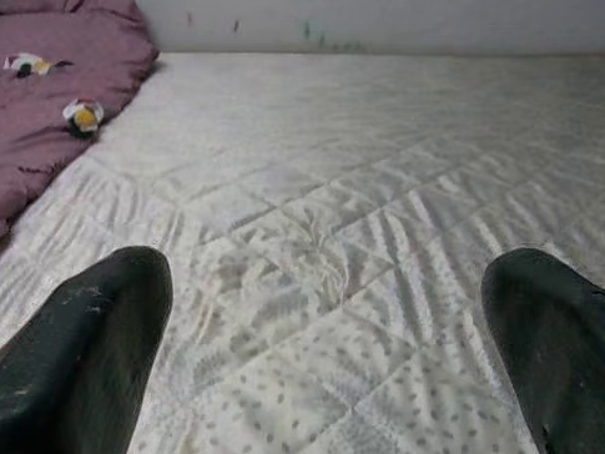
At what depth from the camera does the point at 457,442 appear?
0.392 meters

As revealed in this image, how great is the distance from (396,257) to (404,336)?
5.01 inches

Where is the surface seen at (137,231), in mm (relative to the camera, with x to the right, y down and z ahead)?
(-206, 6, 633)

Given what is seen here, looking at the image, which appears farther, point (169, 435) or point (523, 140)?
point (523, 140)

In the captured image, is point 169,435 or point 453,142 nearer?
point 169,435

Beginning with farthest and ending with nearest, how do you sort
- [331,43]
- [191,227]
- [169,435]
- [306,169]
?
[331,43], [306,169], [191,227], [169,435]

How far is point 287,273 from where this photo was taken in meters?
0.567

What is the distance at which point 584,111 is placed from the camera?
101.0cm

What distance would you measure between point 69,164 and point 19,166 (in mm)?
77

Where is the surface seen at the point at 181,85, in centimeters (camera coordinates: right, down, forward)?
(-26.0, -30.2, 109.6)

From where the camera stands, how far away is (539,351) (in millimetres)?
81

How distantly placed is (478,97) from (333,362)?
2.611 feet

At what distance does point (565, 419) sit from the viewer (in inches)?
2.90

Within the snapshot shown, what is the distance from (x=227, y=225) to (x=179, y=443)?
0.312 m

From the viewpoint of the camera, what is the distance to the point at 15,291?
537 mm

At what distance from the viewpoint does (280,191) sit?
72.2 centimetres

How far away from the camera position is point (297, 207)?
0.687m

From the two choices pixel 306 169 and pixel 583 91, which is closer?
pixel 306 169

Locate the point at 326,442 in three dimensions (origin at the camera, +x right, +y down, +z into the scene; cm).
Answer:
(1.8, 16.8, 39.0)

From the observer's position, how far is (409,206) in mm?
694

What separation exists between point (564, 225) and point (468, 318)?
0.250m

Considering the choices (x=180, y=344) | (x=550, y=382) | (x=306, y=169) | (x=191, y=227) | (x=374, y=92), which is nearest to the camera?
(x=550, y=382)

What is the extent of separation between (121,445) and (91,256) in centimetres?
55.5
